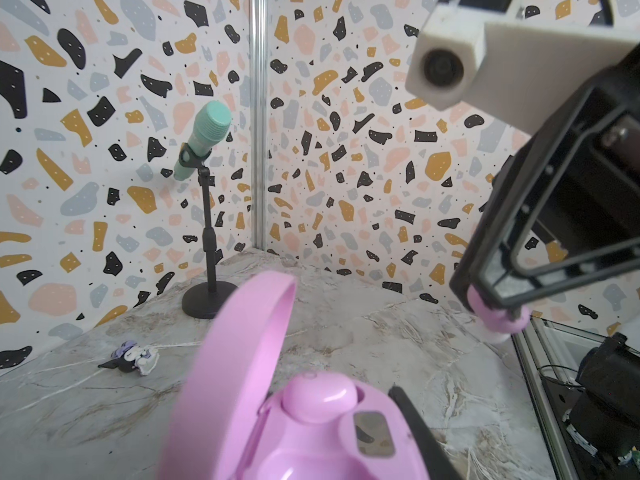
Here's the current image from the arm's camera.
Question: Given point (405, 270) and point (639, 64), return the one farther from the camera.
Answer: point (405, 270)

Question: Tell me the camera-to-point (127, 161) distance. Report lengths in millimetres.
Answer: 498

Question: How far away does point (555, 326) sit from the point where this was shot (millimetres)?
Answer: 604

